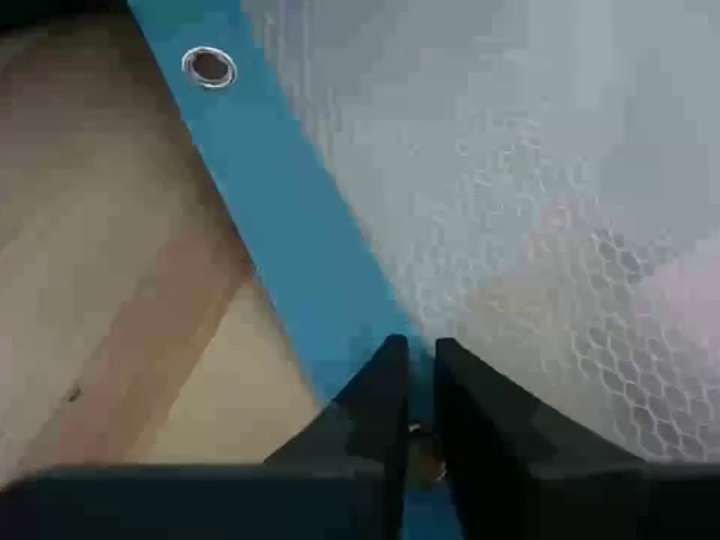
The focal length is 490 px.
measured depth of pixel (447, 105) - 12.4 cm
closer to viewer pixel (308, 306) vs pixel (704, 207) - pixel (308, 306)
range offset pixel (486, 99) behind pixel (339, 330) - 2.5 cm
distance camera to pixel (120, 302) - 9.8 cm
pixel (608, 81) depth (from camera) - 13.5 cm
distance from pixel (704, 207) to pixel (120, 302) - 14.3 cm
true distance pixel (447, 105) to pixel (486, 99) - 1.1 cm
